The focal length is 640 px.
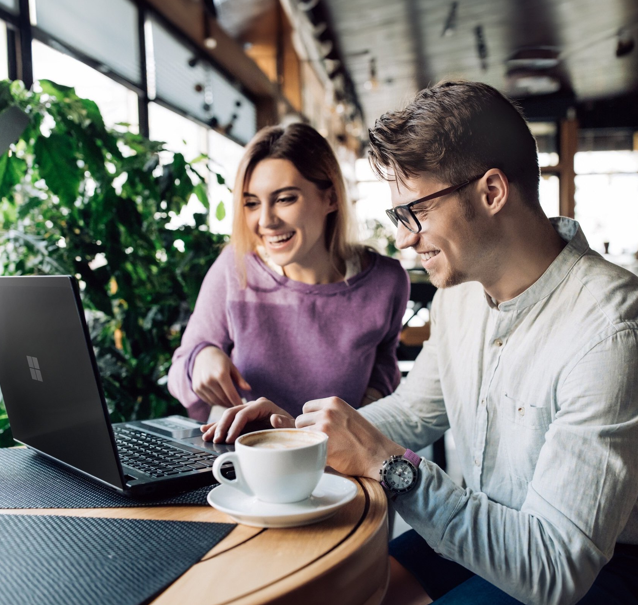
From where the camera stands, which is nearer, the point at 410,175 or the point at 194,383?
the point at 410,175

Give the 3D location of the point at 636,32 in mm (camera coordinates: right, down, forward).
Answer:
(3793, -3219, 7659)

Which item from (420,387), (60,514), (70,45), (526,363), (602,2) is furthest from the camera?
(602,2)

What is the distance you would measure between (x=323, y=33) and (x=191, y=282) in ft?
19.2

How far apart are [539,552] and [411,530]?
51 centimetres

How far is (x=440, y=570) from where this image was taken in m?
1.21

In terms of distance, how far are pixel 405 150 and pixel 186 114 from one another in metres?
3.96

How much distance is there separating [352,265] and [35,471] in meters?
1.01

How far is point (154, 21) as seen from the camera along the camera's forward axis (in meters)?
4.16

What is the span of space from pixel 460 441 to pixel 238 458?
0.61m

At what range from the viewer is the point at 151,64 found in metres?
4.09

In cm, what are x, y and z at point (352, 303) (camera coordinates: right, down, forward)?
(9, 0, 173)

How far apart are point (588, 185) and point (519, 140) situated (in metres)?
12.0

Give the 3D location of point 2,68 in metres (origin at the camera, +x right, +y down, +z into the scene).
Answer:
(-1.26, -0.93, 2.58)

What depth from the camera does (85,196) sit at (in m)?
1.83

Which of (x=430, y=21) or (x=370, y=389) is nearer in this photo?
(x=370, y=389)

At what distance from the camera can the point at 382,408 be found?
1321 mm

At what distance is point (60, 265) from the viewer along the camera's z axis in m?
1.59

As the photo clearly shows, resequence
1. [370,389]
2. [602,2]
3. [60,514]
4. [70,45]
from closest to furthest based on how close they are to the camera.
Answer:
[60,514], [370,389], [70,45], [602,2]

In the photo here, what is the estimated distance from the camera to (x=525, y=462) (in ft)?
3.40

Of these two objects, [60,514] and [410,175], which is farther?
[410,175]

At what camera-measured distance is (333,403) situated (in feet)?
3.08

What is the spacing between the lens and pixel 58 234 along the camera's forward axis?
176 centimetres
